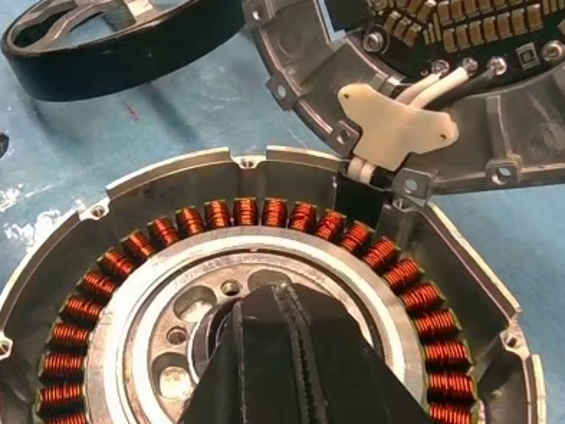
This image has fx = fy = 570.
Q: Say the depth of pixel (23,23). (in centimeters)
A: 18.6 cm from the camera.
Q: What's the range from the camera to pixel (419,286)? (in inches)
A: About 4.6 in.
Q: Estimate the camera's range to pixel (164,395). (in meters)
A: Roughly 0.101 m from the viewpoint.
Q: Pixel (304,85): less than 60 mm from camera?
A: no
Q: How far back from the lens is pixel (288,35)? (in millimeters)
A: Around 125 mm.
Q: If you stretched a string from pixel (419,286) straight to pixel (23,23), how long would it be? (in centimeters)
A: It's about 15.4 cm.
